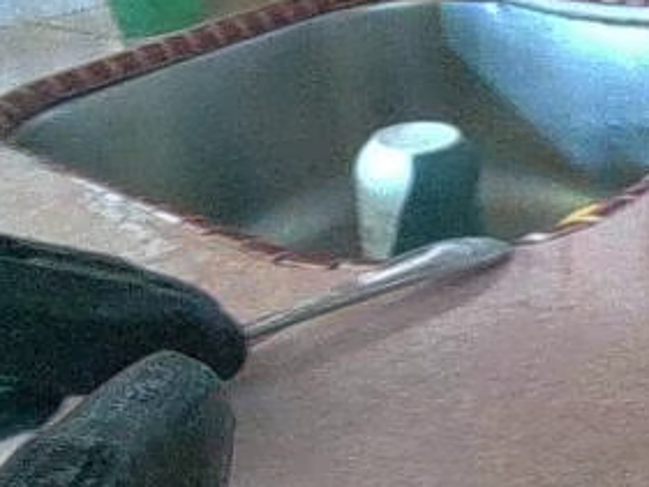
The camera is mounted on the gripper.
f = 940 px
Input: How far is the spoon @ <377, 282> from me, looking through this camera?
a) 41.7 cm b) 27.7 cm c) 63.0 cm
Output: b
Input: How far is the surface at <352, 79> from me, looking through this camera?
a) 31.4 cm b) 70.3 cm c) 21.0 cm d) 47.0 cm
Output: b
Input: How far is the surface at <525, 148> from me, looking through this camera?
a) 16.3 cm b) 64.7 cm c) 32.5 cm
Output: b
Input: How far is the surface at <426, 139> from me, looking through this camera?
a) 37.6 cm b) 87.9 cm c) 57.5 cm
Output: c
